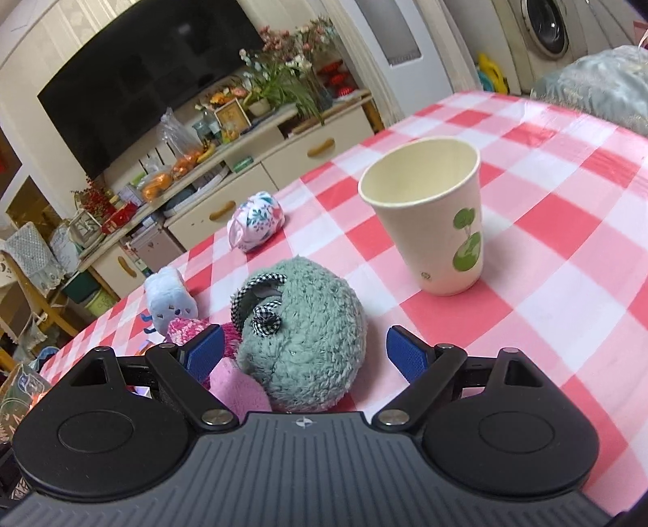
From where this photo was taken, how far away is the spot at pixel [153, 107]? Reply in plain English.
The camera's distance to the spot at pixel [153, 107] comes out to 120.9 centimeters.
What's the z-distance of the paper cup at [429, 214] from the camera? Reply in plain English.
The estimated depth of the paper cup at [429, 214] from the camera is 14.5 centimeters.
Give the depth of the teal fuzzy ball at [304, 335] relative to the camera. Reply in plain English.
The range from the camera to the teal fuzzy ball at [304, 335] is 12.2 centimeters.
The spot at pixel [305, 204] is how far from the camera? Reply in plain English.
The spot at pixel [305, 204] has a depth from the camera of 40.0 centimeters.
